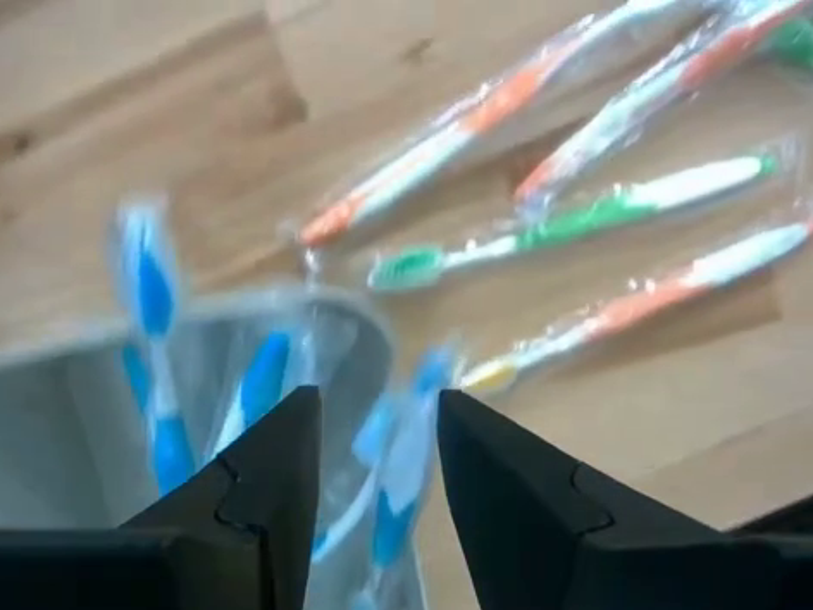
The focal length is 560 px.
(1) what in-plane offset gets the end effector aligned with the green toothbrush at pixel (800, 43) in the wrist cam view
Give it in mm.
Solution: Right 185 millimetres; up 83 millimetres
(2) Say whether the arm needs to shift left or right to align with the blue toothbrush at pixel (410, 455).
Solution: Right
(3) In the wrist image, what vertical offset does the blue toothbrush at pixel (410, 455) have from the end effector's pointing axis, in mm?
Solution: Down 48 millimetres
(4) how far ahead of the gripper tips is the green toothbrush at pixel (800, 43) along its axis
Give it in mm.
Solution: Approximately 157 millimetres
(5) Looking down the gripper's axis, how far ahead of the tips is the blue toothbrush at pixel (410, 455), in mm?
Solution: Approximately 56 millimetres
